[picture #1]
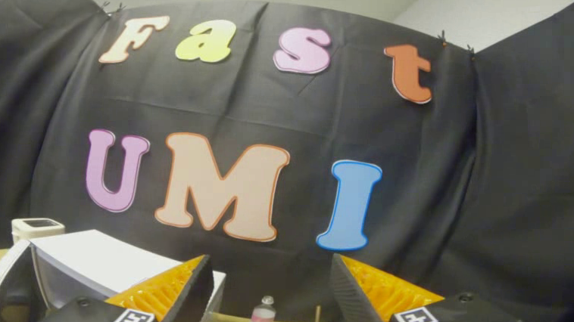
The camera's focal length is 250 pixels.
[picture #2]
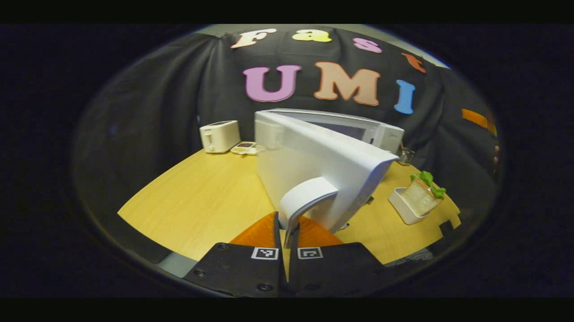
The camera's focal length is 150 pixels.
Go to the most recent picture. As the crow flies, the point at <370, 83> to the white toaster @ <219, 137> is 84.6 cm.
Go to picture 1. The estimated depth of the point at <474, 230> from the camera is 66.6 cm.
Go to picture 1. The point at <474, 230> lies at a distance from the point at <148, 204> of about 120.7 cm.
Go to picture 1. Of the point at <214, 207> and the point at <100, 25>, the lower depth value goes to the point at <214, 207>.
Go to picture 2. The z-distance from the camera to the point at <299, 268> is 5.5 cm.
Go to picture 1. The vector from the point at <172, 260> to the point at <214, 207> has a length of 25.0 cm.
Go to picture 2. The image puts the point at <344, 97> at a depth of 63.4 cm.
